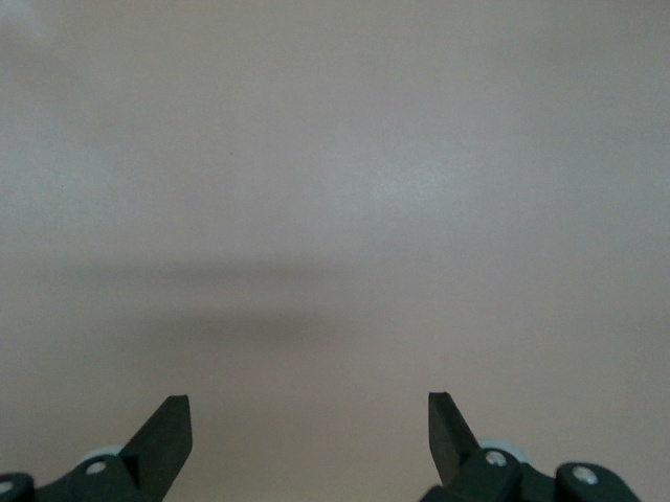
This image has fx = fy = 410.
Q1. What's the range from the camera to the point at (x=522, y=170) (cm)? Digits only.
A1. 57.6

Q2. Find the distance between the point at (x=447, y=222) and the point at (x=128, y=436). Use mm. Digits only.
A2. 570

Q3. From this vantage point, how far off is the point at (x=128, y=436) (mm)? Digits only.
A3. 601

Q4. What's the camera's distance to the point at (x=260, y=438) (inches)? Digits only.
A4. 23.9

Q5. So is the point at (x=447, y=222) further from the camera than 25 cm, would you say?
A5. yes

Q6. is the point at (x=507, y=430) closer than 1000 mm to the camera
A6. yes

